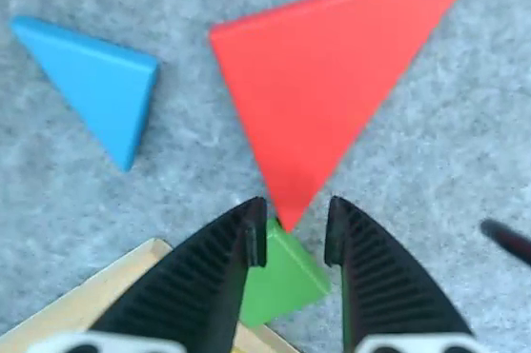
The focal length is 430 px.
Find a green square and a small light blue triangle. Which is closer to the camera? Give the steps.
Green square: pixel (281, 274), depth ~ 14.4 cm
Small light blue triangle: pixel (95, 84), depth ~ 10.8 cm
Depths: 10.8 < 14.4
Answer: small light blue triangle
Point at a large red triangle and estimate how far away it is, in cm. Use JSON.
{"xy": [328, 64], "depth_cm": 11.0}
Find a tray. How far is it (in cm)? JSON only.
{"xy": [95, 296], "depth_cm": 14.4}
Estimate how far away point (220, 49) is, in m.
0.107
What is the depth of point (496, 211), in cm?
14.7
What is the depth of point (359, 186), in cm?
13.8
